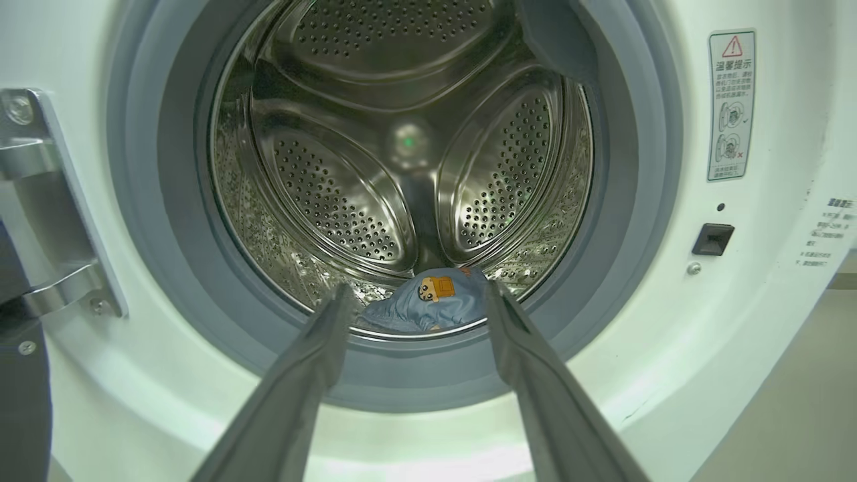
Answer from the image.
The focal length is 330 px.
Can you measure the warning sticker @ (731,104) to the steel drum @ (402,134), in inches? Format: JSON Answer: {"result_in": 15.1}
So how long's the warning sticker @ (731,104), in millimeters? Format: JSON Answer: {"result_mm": 81}
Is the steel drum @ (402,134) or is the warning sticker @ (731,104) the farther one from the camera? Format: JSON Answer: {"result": "steel drum"}
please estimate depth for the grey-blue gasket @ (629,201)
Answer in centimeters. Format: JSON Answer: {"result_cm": 20.0}
